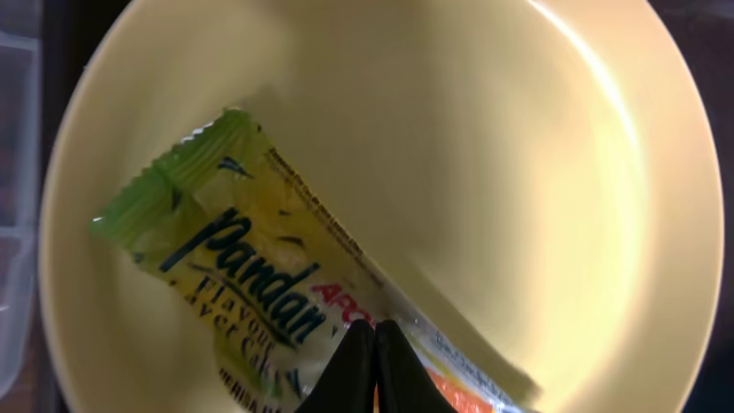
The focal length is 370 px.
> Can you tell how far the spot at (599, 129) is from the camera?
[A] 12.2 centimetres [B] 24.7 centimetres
A
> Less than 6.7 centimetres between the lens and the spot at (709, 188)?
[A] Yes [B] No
B
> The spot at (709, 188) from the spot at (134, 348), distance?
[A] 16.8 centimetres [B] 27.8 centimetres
A
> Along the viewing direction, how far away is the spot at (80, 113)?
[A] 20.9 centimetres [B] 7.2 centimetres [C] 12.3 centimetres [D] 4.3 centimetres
B
